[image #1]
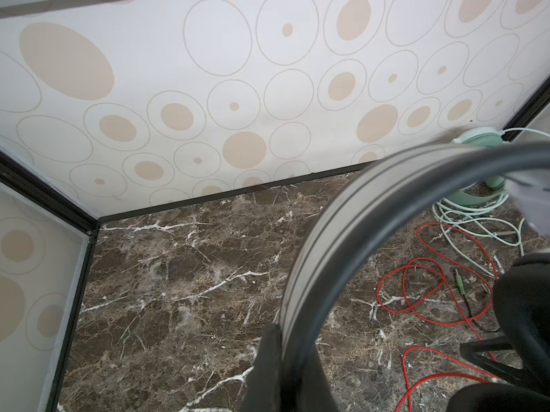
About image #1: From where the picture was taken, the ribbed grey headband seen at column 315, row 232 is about 80 mm away.
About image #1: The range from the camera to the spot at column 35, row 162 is 477 mm.
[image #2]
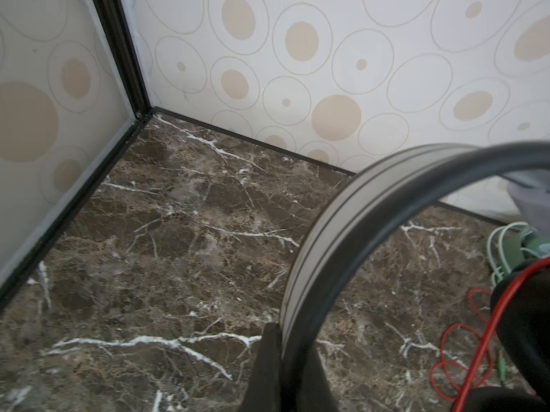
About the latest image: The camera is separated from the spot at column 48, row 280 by 339 mm.
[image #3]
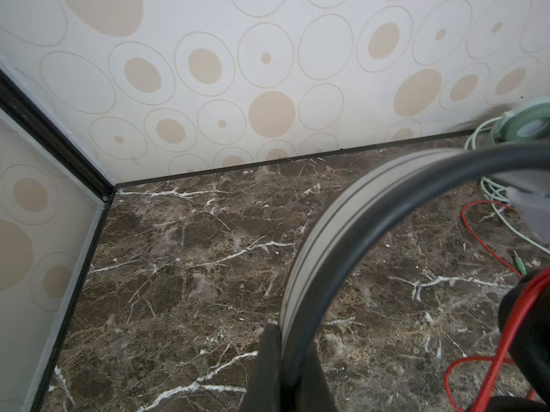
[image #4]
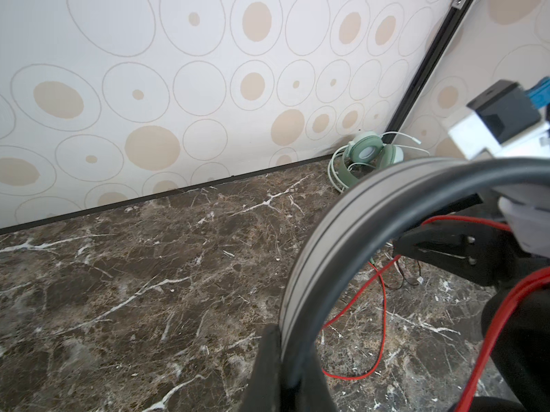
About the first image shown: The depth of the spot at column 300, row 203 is 579 mm.
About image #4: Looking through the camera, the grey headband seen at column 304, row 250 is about 83 mm away.
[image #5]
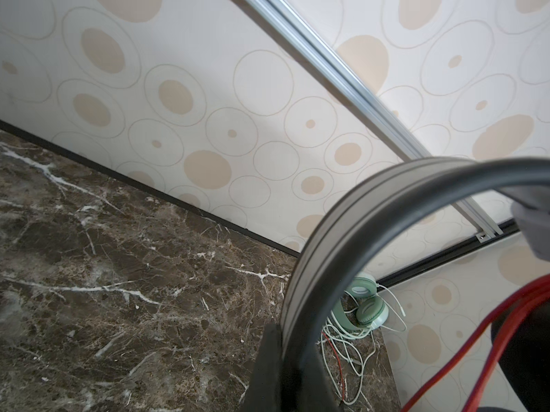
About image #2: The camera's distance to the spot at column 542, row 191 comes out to 77 mm.
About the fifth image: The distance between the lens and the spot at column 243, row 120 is 449 mm.
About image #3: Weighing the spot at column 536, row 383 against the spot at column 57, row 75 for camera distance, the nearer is the spot at column 536, row 383.
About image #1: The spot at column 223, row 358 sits 425 mm from the camera.
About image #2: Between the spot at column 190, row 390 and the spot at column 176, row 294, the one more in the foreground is the spot at column 190, row 390.
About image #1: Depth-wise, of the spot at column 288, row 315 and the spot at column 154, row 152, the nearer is the spot at column 288, row 315.
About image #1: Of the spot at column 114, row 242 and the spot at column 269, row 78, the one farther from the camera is the spot at column 114, row 242.
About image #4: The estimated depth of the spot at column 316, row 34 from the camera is 488 mm.
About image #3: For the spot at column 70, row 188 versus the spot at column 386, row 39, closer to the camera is the spot at column 386, row 39.
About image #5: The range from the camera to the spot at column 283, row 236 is 711 mm.
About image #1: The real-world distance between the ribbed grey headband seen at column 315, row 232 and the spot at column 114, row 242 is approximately 631 mm.
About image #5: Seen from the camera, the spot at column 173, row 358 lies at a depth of 394 mm.
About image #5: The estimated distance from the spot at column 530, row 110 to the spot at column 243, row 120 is 545 mm.
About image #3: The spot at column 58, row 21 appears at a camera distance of 357 mm.
